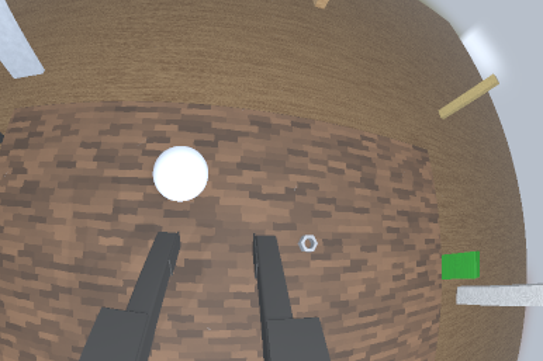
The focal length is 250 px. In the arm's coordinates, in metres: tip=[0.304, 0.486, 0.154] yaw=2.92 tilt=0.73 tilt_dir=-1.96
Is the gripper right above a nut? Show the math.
Nut: at (303, 243)
Spot straight below the gripper: (206, 248)
Gap right in the image ≈ 0.112 m
Gap up in the image ≈ 0.009 m
Image right, in the arm's axes = (cos(yaw), sin(yaw)) = (cos(2.92), sin(2.92)) = (-0.976, 0.220)
Image up, in the arm's axes = (-sin(yaw), cos(yaw)) = (-0.220, -0.976)
Move = gap right × image right + gap up × image up = 0.112 × (-0.976, 0.220) + 0.009 × (-0.220, -0.976) = (-0.111, 0.016) m
Goal = tip + move = (0.304, 0.486) + (-0.111, 0.016) = (0.193, 0.502) m
Length of the move = √((-0.111)² + 0.016²) = 0.112 m
Lined up (within 0.02 m)? 0.112 ≥ 0.02, so no
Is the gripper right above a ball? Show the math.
Ball: at (180, 173)
Spot straight below the gripper: (206, 248)
Gap right in the image ≈ -0.030 m
Gap up in the image ≈ 0.065 m
Image right, in the arm's axes = (cos(yaw), sin(yaw)) = (cos(2.92), sin(2.92)) = (-0.976, 0.220)
Image up, in the arm's axes = (-sin(yaw), cos(yaw)) = (-0.220, -0.976)
Move = gap right × image right + gap up × image up = -0.030 × (-0.976, 0.220) + 0.065 × (-0.220, -0.976) = (0.015, -0.070) m
Goal = tip + move = (0.304, 0.486) + (0.015, -0.070) = (0.319, 0.416) m
Length of the move = √(0.015² + (-0.070)²) = 0.072 m
Lined up (within 0.02 m)? 0.072 ≥ 0.02, so no
